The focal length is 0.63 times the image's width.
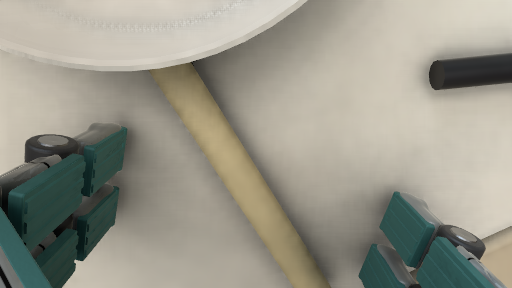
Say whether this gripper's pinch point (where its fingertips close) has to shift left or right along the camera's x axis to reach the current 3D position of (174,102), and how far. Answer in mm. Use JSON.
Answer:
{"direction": "left", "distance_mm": 30}

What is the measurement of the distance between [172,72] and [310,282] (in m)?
0.111

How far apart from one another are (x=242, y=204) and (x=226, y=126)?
34mm

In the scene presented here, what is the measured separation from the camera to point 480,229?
0.526 ft

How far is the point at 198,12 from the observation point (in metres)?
0.107

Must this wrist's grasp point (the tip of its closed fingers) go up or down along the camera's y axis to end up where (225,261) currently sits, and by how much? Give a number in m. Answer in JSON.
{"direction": "down", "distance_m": 0.031}

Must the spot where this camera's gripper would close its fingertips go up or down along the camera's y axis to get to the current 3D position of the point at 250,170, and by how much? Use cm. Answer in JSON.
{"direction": "up", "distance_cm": 1.8}

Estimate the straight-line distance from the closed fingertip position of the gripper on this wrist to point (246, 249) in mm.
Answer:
30

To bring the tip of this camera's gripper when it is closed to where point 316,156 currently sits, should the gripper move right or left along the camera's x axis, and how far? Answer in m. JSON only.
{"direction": "right", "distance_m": 0.029}

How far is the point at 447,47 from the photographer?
5.24 inches

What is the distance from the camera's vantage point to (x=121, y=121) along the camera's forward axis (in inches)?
5.59

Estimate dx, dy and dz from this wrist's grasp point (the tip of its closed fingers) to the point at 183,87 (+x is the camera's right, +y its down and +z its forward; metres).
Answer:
(-0.025, -0.050, -0.024)

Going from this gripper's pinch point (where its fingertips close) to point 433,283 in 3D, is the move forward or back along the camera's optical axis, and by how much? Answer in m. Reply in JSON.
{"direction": "back", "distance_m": 0.037}

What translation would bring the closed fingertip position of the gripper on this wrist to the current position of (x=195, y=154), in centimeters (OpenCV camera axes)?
(-2.6, -2.4, 0.1)

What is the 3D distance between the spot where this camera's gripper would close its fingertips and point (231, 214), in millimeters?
16

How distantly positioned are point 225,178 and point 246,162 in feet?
0.036

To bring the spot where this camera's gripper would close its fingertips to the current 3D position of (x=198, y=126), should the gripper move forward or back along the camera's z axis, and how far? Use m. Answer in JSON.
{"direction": "back", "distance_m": 0.019}

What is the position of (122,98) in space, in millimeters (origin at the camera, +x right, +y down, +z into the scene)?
(-57, -19, 139)

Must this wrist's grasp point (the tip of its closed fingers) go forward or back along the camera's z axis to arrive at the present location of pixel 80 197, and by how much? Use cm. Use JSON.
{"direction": "back", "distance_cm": 4.0}

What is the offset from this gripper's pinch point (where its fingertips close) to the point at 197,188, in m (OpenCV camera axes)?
(-0.026, -0.008, 0.006)
